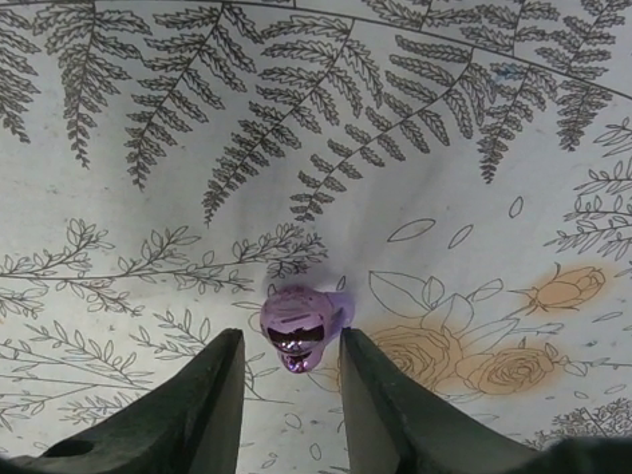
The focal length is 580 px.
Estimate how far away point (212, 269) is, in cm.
15.1
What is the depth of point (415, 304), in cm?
16.5
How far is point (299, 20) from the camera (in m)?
0.108
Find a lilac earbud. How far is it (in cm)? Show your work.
Location: (307, 315)
Edges: (272, 294), (329, 341)
Span in pixels = √((329 − 272)² + (341 − 294)²) = 74 px
Physical span ≈ 2.0 cm
Distance = focal length × physical span ÷ span in pixels = 580 × 2.0 ÷ 74 = 15.7 cm
